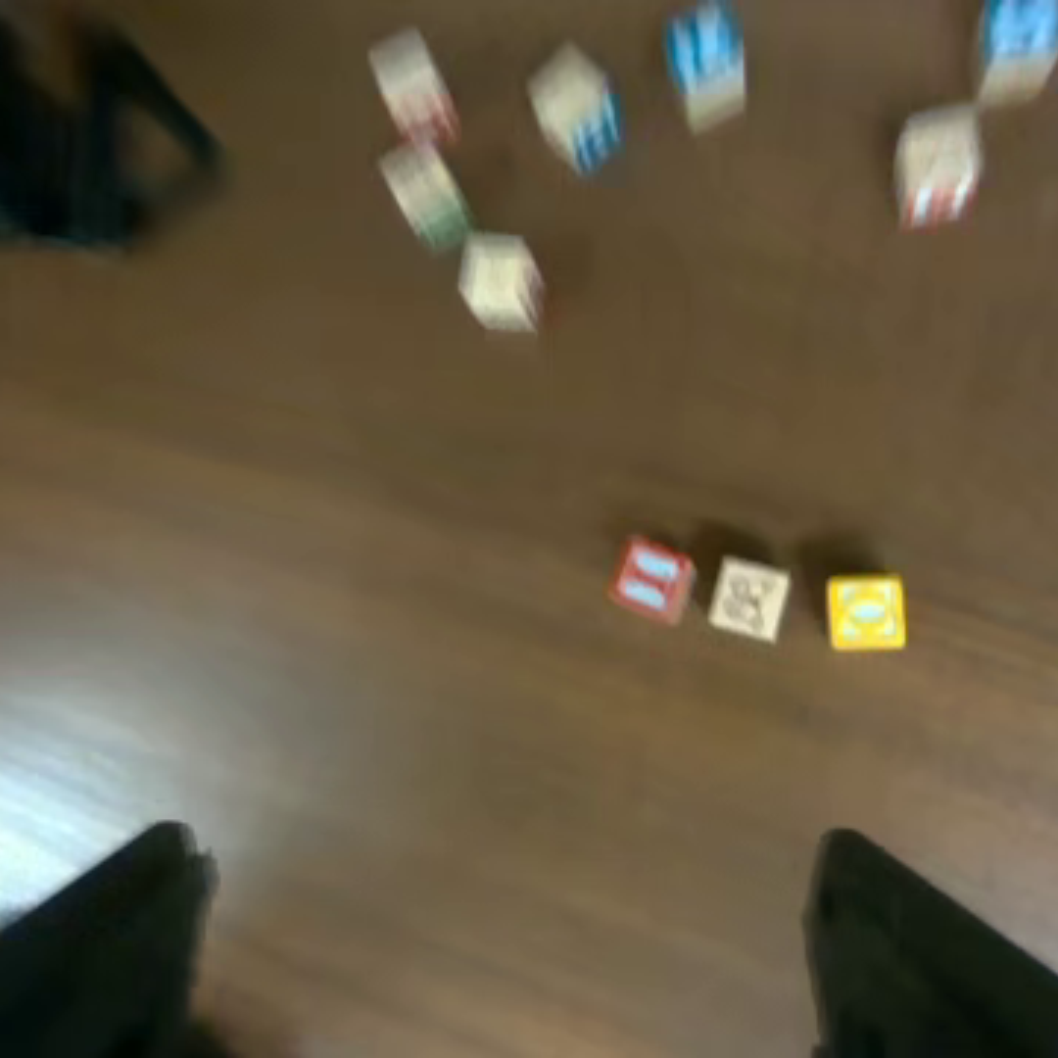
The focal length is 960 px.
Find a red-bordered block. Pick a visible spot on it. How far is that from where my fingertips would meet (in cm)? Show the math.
Where the fingertips would meet: pixel (498, 876), depth ≈ 9.5 cm
Red-bordered block: pixel (656, 577), depth ≈ 45.2 cm
Forward = object depth - fingertip depth = 45.2 - 9.5 = 35.7 cm
Right of the fingertips ≈ 7.4 cm
Down from the fingertips ≈ -1.1 cm
Distance = sqrt(forward^2 + right^2 + down^2) = sqrt(35.7^2 + 7.4^2 + (-1.1)^2) = 36.5 cm
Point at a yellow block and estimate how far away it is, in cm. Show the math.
Pixel: (865, 598)
Edge pixels: (830, 614), (903, 614)
Apparent span = 903 - 830 = 73 px
Physical span ≈ 3.1 cm
Distance = focal length * physical span / apparent span = 960 * 3.1 / 73 = 40.8 cm
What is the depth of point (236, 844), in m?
0.522
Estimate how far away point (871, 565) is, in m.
0.452
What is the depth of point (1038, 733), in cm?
42.4
